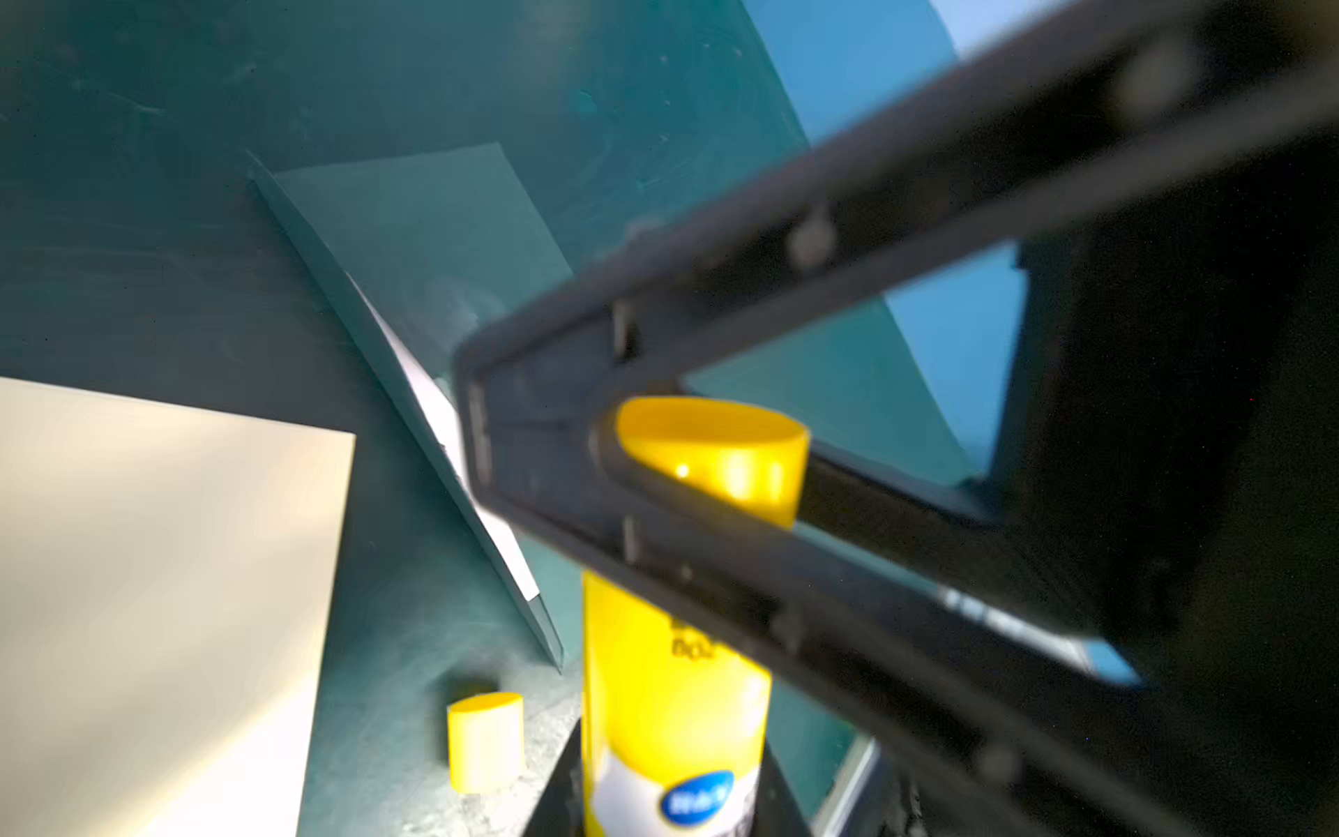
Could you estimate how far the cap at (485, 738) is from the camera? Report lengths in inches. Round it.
7

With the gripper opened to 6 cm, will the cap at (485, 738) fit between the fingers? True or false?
True

